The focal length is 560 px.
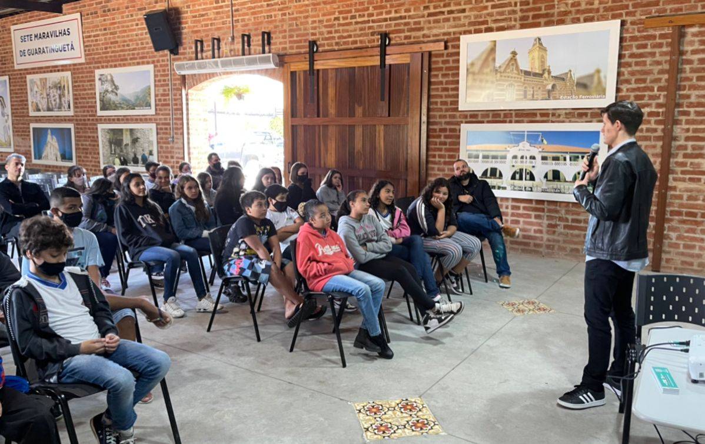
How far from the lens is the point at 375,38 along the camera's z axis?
7.53 meters

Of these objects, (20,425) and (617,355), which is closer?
(20,425)

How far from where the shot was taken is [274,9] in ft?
27.6

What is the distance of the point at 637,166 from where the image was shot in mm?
2803

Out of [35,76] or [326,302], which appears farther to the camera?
[35,76]

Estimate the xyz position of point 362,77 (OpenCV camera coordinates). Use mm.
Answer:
(134, -1992, 7727)

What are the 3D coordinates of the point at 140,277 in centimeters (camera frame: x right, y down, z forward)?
(-224, 59, 592)

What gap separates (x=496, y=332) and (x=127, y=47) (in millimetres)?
8827

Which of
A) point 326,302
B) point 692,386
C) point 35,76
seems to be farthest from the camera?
point 35,76

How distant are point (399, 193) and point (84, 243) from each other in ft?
15.4

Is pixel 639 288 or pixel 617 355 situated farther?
pixel 617 355

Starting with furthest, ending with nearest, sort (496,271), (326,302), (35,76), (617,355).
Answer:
(35,76) → (496,271) → (326,302) → (617,355)

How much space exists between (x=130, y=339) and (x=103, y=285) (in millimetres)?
2552

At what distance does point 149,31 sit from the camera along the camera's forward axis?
9.51 m

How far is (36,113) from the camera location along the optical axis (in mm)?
11875

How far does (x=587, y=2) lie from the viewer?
6121 mm

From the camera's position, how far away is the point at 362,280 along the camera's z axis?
154 inches

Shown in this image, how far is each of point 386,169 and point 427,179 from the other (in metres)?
0.62

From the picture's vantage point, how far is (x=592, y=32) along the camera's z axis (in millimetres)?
6098

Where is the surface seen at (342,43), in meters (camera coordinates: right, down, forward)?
(-0.14, -2.49, 7.81)

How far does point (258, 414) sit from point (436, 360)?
4.25 ft

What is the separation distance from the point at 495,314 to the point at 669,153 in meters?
2.83

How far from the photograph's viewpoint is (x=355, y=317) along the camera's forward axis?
4605 mm
